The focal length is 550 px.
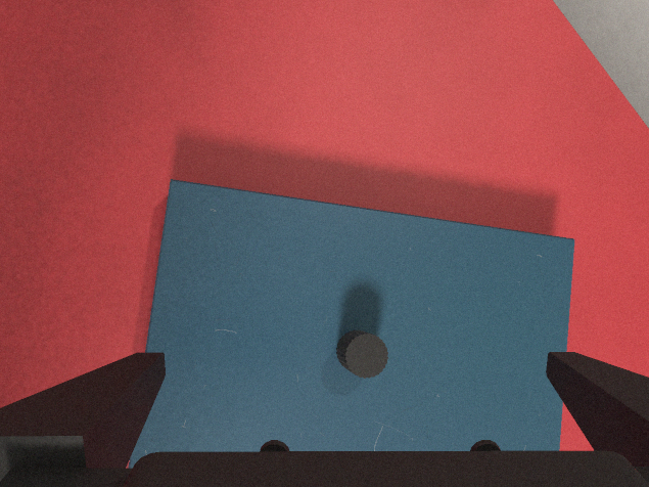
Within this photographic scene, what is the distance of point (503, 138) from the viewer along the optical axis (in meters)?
0.291

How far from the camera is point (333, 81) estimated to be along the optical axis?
0.276m

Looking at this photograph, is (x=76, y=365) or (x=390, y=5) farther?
(x=390, y=5)

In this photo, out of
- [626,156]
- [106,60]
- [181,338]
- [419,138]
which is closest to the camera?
[181,338]

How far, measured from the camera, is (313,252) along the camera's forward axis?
0.244 m

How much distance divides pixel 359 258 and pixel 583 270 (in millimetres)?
131

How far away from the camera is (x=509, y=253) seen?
0.262m

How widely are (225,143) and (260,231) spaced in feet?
0.172

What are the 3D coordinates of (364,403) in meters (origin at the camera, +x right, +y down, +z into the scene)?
(0.018, 0.071, 0.243)

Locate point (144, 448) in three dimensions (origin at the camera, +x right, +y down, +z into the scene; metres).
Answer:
(-0.074, 0.084, 0.225)

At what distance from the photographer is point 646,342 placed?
0.976ft

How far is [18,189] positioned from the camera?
245 mm

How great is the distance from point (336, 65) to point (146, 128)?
0.323 feet

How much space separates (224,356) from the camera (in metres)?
0.234

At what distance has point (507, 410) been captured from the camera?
0.256 meters

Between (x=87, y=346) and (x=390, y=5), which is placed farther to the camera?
(x=390, y=5)

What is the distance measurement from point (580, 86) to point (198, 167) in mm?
211

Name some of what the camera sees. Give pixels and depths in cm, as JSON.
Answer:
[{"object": "box", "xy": [331, 277], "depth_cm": 24.5}, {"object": "cap", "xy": [362, 353], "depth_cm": 22.6}]
